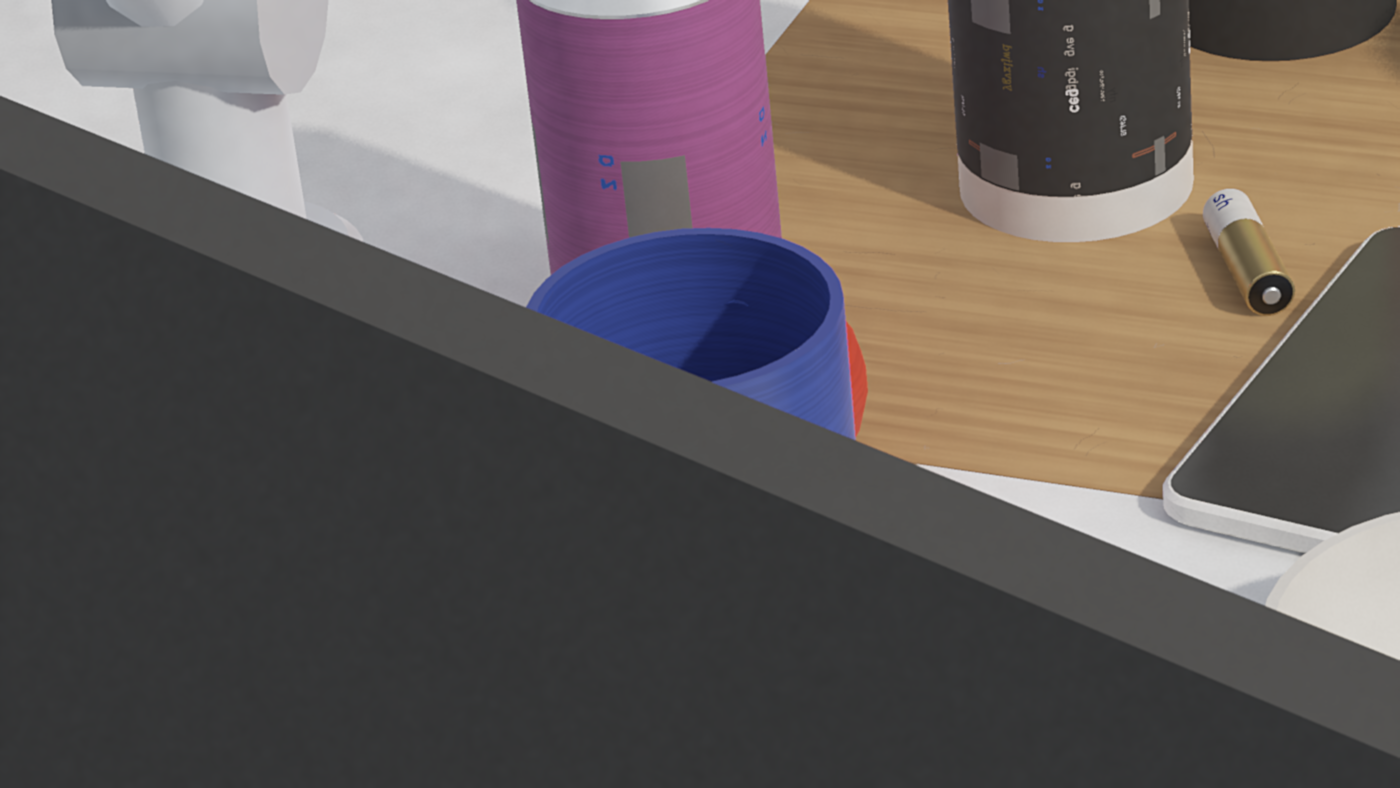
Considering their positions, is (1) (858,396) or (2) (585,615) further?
(1) (858,396)

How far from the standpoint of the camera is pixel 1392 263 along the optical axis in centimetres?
113.5

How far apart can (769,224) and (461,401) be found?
42.1cm

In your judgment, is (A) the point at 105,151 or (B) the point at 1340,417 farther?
(B) the point at 1340,417

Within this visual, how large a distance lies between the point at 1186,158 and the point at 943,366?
0.115m

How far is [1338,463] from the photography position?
3.450 feet

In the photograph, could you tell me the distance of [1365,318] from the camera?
1.111m

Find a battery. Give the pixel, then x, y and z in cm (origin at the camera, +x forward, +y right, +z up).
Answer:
[1248, 252], at (113.6, 15.4, 4.0)

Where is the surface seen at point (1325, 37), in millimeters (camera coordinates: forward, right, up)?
(1259, 195, 111)

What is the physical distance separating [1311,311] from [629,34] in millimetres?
207

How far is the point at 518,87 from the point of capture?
1294 millimetres

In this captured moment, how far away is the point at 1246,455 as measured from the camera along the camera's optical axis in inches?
41.67

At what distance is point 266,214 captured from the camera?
0.753 m

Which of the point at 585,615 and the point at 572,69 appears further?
the point at 572,69

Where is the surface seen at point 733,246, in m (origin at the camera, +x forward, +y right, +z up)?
(0.969, 0.008, 0.035)

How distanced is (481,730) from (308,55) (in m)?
0.397

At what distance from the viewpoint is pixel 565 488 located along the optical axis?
0.696 metres

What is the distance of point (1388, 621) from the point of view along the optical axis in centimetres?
98.3
